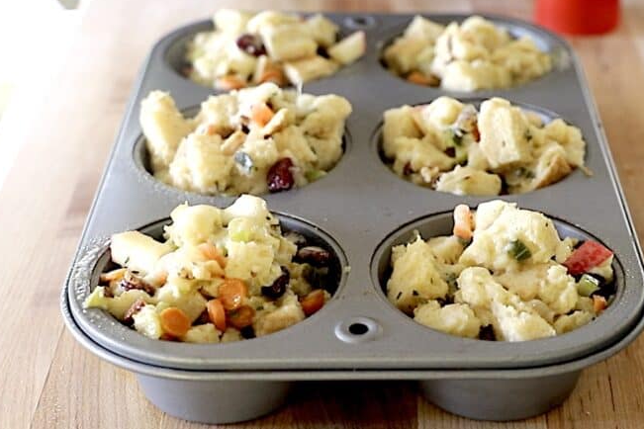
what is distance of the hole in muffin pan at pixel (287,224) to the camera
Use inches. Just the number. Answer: 27.4
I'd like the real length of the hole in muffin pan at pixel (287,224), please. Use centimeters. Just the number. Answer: 10.1
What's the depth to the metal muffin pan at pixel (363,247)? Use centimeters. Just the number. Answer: 67.5
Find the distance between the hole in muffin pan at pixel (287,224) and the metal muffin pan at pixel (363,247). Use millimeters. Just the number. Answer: 38
